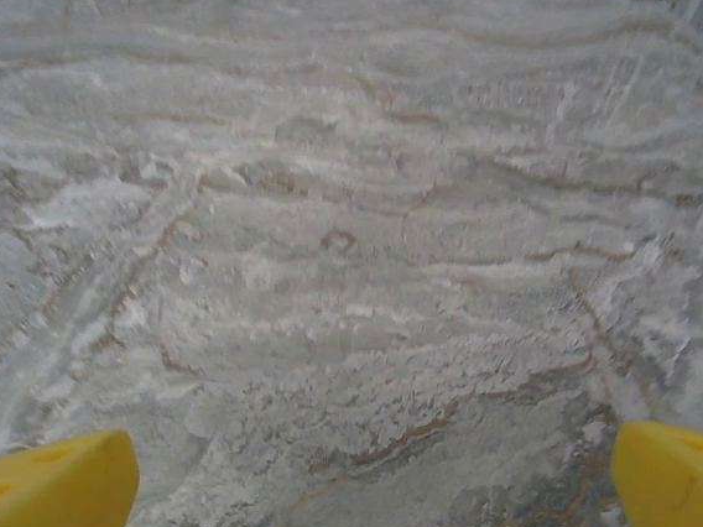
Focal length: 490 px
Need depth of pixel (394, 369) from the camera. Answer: Approximately 17.4cm.
